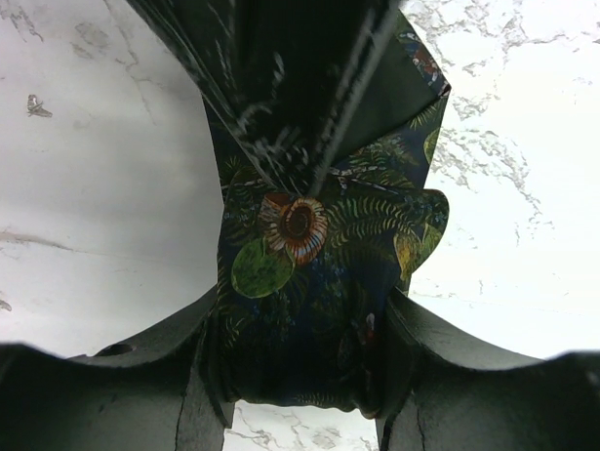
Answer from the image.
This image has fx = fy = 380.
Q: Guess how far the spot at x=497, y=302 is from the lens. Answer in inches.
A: That's 6.5 inches.
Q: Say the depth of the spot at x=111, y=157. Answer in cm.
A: The spot at x=111, y=157 sits about 15.0 centimeters away.
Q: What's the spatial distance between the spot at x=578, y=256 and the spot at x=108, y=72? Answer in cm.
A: The distance is about 20.3 centimeters.
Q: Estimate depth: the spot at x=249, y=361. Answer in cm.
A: I'd say 10.2 centimeters.
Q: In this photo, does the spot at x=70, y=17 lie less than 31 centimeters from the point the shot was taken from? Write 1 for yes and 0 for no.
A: 1
